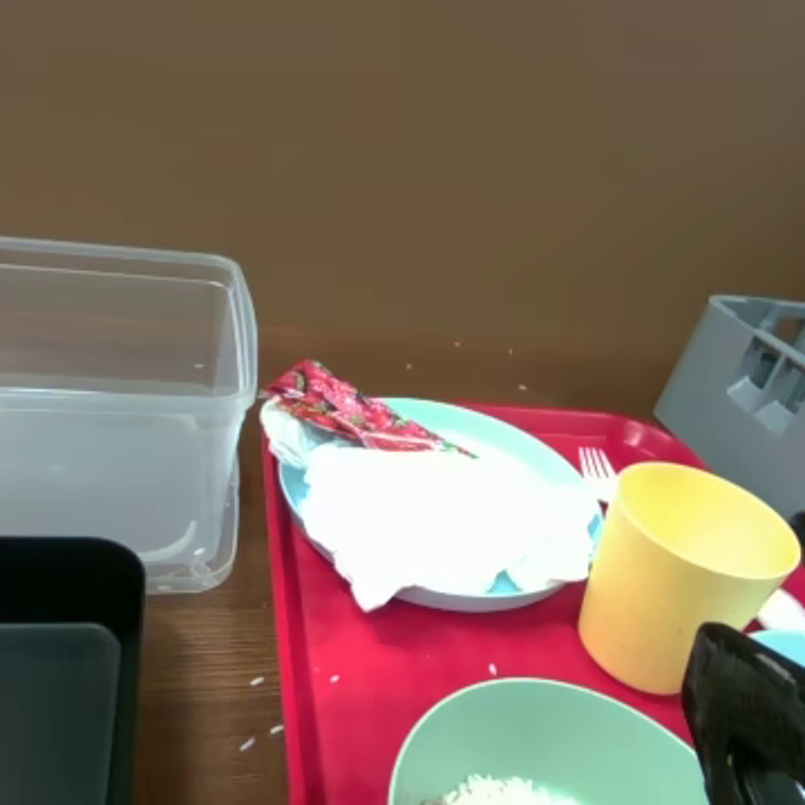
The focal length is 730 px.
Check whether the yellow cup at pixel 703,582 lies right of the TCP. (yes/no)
yes
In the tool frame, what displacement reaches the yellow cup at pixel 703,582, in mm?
In the gripper's frame, the offset from the fingertips to the yellow cup at pixel 703,582 is 141 mm right, 113 mm down and 151 mm forward.
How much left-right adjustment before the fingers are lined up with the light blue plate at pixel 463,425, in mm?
That's 82 mm right.
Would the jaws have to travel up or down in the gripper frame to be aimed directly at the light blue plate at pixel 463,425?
To aim directly at the light blue plate at pixel 463,425, the end effector must shift, in its own frame, down.
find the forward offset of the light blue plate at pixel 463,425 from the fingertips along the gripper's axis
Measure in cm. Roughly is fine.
The light blue plate at pixel 463,425 is 36 cm ahead.
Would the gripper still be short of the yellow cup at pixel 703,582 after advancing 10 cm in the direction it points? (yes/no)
yes
